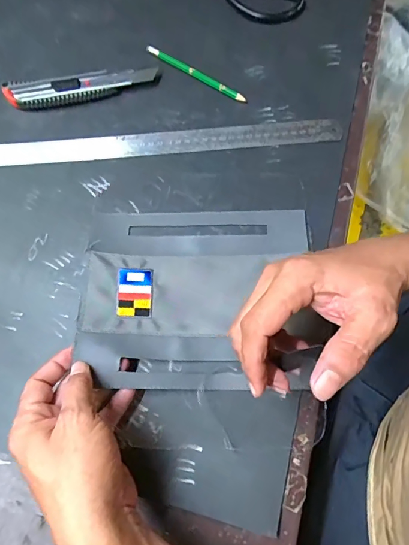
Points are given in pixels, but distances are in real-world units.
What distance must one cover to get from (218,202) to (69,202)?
0.519ft

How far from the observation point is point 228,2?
484 mm

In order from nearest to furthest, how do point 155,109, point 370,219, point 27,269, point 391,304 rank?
point 391,304
point 27,269
point 155,109
point 370,219

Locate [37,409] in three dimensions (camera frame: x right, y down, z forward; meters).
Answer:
(-0.125, 0.103, 0.284)

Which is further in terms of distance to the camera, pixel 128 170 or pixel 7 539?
pixel 128 170

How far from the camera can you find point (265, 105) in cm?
43.5

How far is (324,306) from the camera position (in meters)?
0.251

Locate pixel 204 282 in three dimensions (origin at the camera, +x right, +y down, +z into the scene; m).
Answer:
(0.000, 0.010, 0.369)

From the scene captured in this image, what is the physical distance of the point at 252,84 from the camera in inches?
17.22

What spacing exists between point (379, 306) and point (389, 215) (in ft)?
3.605

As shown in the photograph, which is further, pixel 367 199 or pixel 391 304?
pixel 367 199

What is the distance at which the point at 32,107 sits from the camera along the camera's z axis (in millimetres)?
436

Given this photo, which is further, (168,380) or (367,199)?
(367,199)

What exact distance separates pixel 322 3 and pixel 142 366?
0.486 metres

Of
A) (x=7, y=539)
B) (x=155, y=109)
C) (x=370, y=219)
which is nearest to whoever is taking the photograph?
(x=7, y=539)

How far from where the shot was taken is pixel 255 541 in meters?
0.308

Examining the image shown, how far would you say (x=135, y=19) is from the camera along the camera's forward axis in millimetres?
486

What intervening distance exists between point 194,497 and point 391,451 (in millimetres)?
178

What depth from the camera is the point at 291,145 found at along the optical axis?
0.416m

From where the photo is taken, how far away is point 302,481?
32.1 centimetres

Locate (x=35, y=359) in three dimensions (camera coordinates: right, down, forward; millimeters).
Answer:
(-158, 81, 353)

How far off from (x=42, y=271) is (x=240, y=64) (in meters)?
0.324

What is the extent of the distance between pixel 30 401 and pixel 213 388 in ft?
0.492
